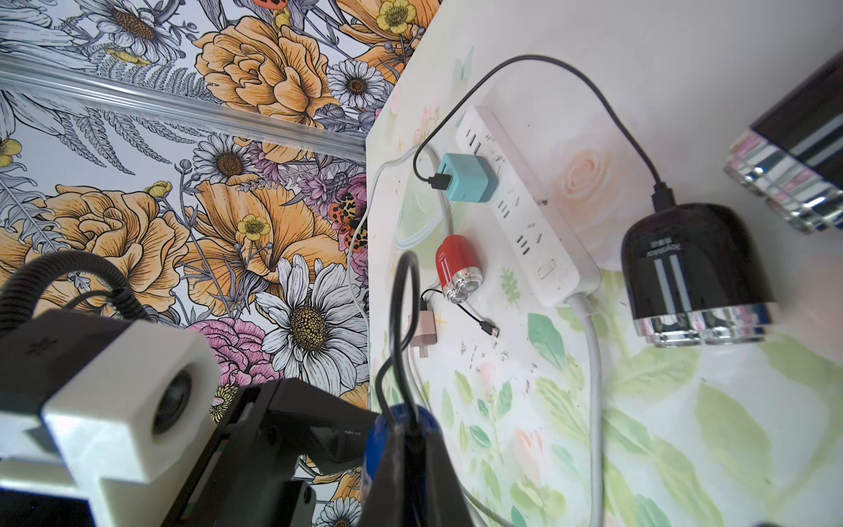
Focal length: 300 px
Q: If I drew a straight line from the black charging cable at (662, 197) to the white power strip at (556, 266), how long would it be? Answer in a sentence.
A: I'd say 73mm.
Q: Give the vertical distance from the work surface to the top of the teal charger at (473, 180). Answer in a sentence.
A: It reaches 69mm.
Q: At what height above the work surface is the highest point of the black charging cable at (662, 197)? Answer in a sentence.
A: It reaches 80mm.
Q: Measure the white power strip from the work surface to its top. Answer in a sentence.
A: Its top is 26mm up.
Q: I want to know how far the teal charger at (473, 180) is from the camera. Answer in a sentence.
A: It's 269mm away.
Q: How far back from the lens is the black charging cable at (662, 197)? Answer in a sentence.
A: I'd estimate 174mm.
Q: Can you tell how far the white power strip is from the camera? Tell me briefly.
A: About 224mm from the camera.
